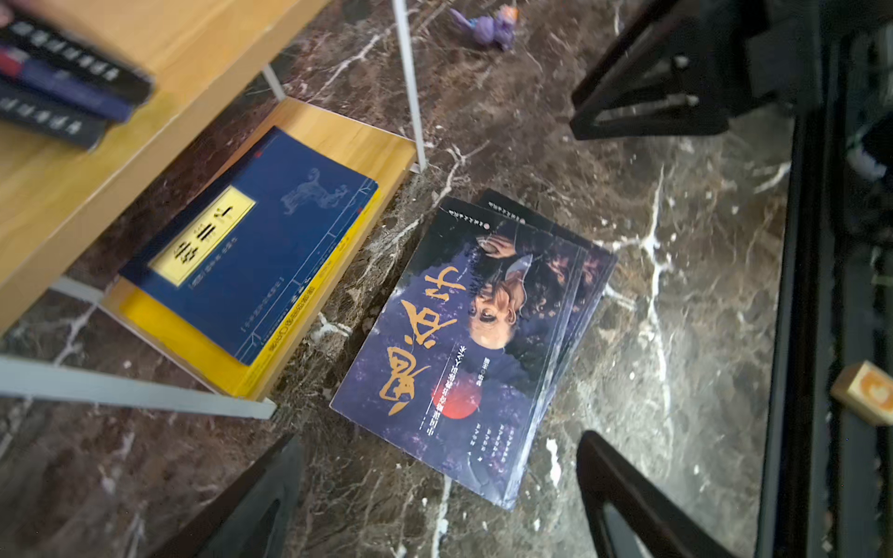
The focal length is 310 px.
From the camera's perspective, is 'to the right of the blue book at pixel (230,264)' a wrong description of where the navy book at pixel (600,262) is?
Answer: No
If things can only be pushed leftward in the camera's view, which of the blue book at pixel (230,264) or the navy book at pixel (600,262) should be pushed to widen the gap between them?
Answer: The blue book
